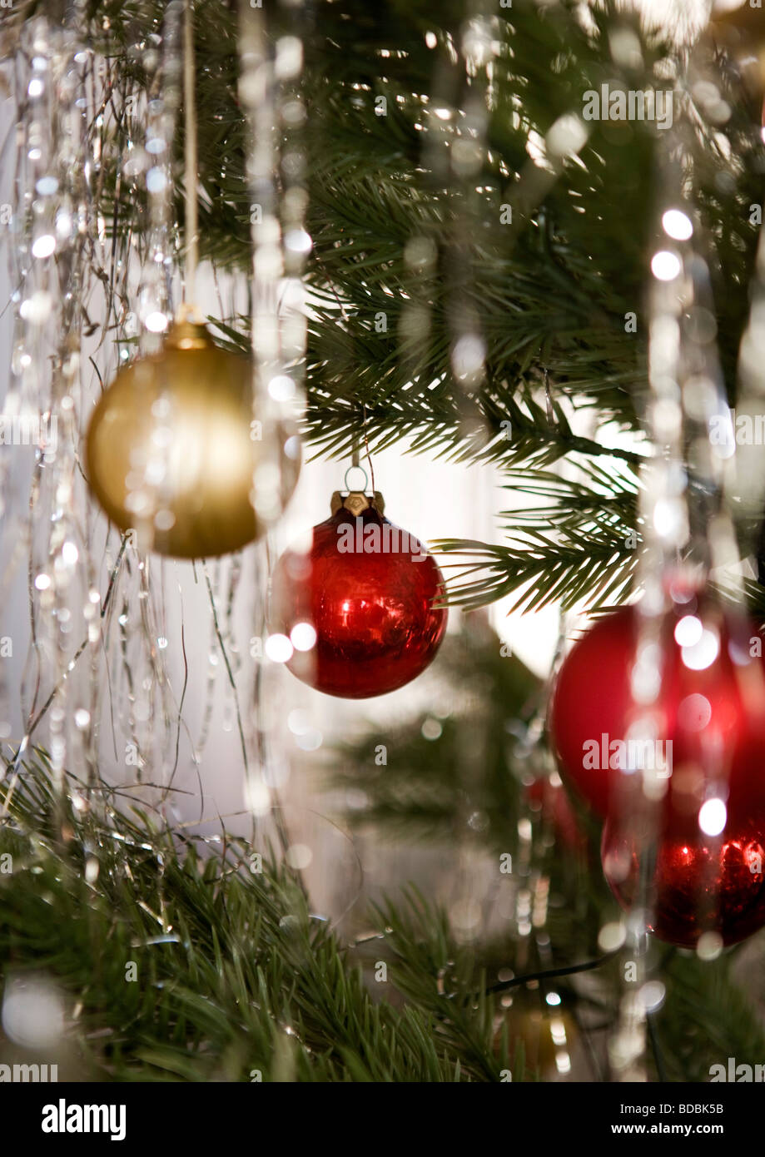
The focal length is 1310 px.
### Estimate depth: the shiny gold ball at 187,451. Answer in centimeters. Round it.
36 centimeters

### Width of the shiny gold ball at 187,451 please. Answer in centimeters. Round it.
6 centimeters

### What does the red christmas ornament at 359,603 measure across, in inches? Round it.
2 inches

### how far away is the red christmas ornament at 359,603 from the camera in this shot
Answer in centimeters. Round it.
40 centimeters

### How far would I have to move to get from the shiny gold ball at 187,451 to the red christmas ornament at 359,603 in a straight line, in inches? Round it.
3 inches

